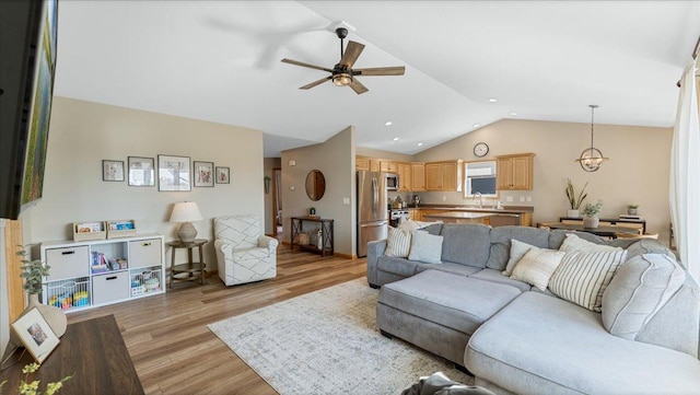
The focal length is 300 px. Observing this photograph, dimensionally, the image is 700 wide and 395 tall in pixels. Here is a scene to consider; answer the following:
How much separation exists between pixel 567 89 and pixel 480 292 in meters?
3.01

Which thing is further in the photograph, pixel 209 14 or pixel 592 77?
pixel 592 77

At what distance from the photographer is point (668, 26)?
1.97m

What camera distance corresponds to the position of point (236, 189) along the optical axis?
5.12 metres

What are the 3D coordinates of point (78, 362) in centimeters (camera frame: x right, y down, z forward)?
(-114, 69, 127)

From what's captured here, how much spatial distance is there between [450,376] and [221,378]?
1.69 metres

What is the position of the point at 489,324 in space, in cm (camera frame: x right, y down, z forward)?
(92, 84, 200)

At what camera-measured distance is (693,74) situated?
196 centimetres

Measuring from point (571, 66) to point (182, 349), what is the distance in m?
4.47

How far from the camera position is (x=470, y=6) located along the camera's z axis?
2201mm

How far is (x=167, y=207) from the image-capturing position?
4395 millimetres

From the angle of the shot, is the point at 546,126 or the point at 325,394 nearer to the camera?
the point at 325,394

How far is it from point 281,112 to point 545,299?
4.22 m

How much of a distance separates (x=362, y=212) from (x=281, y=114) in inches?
96.2

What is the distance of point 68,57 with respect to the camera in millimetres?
2967

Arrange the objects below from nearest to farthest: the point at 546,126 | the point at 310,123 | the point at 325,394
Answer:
the point at 325,394 < the point at 310,123 < the point at 546,126

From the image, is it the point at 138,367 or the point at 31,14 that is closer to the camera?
the point at 31,14

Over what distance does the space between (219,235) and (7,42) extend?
4533 millimetres

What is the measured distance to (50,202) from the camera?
3539 mm

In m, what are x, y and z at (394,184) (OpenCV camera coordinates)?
(1.13, -0.34, 7.74)

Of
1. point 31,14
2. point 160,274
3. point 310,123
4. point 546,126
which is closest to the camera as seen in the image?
point 31,14

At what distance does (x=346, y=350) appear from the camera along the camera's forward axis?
8.46ft

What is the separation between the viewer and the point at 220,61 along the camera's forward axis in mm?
3371
